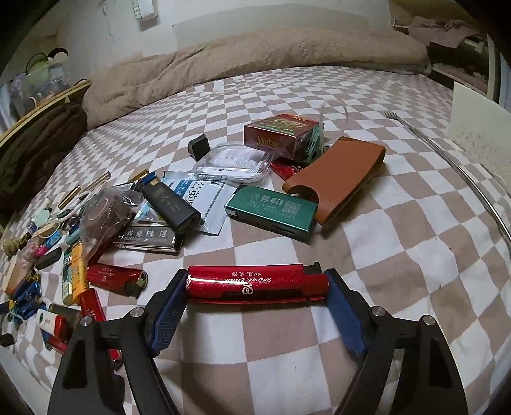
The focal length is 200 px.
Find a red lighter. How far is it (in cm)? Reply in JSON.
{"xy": [255, 284], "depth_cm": 10.0}
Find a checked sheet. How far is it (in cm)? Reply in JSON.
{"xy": [399, 243], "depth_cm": 10.9}
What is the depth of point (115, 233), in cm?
15.5
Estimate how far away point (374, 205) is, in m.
0.134
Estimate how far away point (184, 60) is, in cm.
64.0
